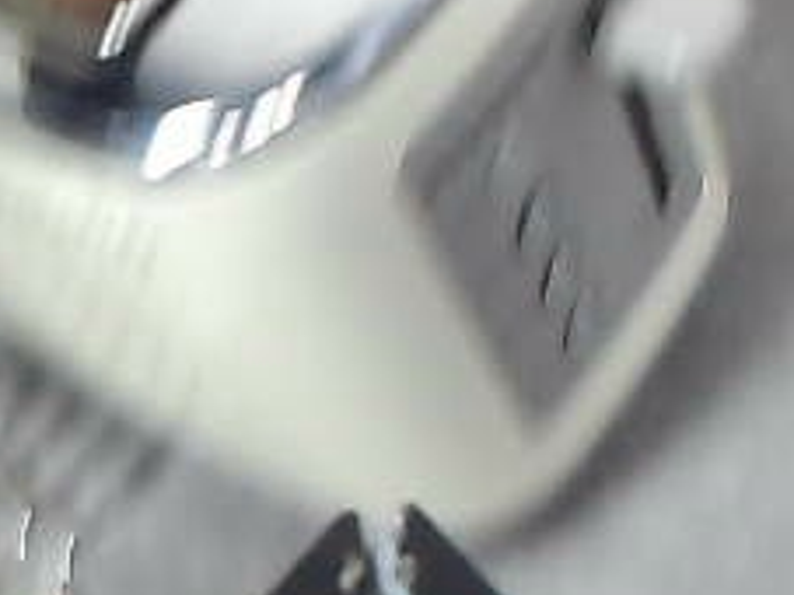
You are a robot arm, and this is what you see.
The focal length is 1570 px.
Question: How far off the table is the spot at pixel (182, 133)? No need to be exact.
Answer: 0.18m

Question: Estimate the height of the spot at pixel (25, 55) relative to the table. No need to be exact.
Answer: 0.18m

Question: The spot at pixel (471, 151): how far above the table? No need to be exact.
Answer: 0.14m

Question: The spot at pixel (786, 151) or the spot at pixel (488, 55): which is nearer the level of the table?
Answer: the spot at pixel (786, 151)

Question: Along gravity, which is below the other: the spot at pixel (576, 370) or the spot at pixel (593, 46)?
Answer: the spot at pixel (576, 370)

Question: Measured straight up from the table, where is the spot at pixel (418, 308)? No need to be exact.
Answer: 0.11m

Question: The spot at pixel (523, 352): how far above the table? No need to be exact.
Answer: 0.07m

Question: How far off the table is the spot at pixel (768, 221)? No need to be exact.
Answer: 0.00m

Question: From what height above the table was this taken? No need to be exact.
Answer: 0.37m

